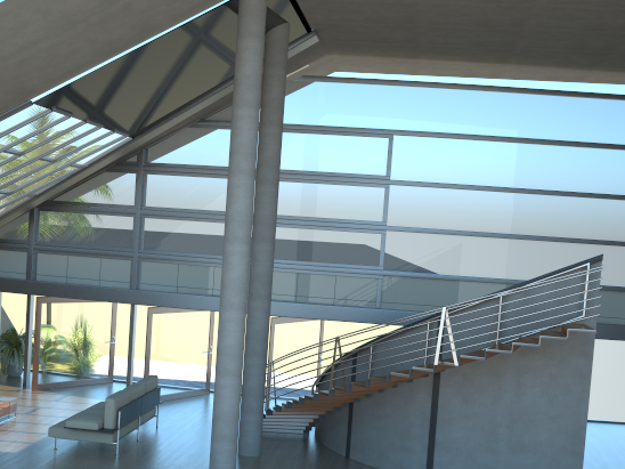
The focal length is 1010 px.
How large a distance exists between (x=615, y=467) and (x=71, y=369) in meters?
11.2

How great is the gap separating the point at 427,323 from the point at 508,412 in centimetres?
204

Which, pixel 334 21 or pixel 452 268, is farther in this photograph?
pixel 452 268

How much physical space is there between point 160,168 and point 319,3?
20.3ft

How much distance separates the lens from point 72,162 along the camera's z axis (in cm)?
1874

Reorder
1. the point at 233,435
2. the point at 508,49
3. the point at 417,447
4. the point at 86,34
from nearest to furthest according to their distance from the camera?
the point at 86,34
the point at 233,435
the point at 417,447
the point at 508,49

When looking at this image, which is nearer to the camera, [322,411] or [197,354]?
[322,411]

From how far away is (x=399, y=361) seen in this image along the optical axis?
621 inches

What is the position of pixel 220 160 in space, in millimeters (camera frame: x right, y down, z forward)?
(-1840, -1478, 20301)

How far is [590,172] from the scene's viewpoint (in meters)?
20.2

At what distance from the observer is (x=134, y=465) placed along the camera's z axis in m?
15.0

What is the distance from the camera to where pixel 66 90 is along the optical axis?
14.3 metres

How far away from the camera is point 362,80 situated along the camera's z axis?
1999 cm

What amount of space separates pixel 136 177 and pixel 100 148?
200cm

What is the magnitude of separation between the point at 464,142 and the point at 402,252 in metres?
2.45

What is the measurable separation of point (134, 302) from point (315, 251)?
3.82 metres

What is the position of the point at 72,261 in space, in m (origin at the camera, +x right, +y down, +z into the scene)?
(-5.02, 0.57, 20.93)

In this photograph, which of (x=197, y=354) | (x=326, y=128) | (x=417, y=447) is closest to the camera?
(x=417, y=447)

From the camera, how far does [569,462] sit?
48.0 ft

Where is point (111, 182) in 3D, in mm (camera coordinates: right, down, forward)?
(-4146, -1082, 20750)

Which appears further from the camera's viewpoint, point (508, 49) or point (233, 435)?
point (508, 49)

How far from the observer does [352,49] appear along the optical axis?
758 inches

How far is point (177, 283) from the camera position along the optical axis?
804 inches
